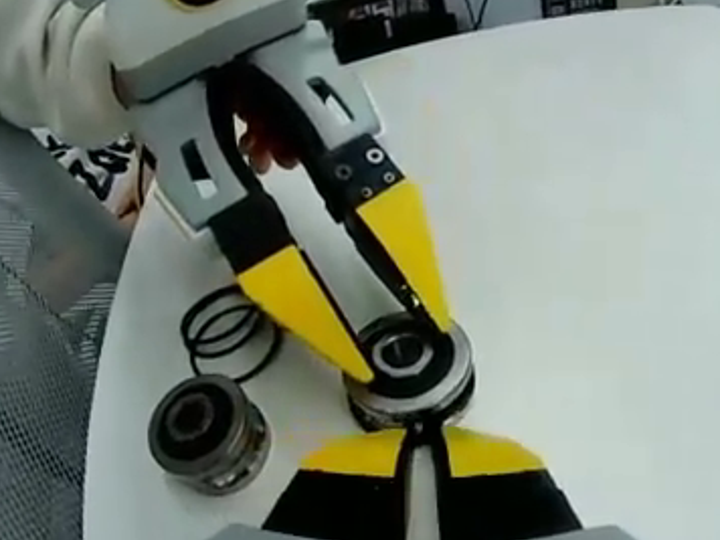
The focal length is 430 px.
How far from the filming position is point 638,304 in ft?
0.456

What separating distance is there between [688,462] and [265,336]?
6.58 inches

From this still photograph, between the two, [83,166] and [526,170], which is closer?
[526,170]

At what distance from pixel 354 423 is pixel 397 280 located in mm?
51

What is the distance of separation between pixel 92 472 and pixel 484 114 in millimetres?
341

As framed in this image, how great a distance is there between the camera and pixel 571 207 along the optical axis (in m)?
0.194

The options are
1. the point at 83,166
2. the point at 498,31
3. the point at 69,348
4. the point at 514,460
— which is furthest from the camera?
the point at 83,166

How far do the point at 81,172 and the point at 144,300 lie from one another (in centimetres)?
54.9

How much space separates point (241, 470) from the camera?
126 mm

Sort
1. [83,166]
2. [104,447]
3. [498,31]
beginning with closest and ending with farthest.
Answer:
1. [104,447]
2. [498,31]
3. [83,166]

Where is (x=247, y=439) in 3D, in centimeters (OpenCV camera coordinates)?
(-3.7, 5.6, 12.9)

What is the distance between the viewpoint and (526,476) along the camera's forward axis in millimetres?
77

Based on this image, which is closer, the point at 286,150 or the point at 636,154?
the point at 286,150

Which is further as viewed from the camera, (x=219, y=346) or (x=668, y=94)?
(x=668, y=94)

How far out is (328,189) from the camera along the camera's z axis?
0.140 meters

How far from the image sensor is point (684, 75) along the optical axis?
0.295 meters

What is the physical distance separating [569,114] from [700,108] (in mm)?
117

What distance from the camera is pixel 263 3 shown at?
0.129 metres

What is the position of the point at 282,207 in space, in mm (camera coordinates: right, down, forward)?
(-50, -39, 270)

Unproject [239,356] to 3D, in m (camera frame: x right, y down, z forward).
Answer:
(-0.052, 0.038, 0.178)

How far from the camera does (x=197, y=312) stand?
0.208 metres

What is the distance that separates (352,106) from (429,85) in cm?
28.7

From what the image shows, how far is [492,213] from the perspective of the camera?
0.208 meters
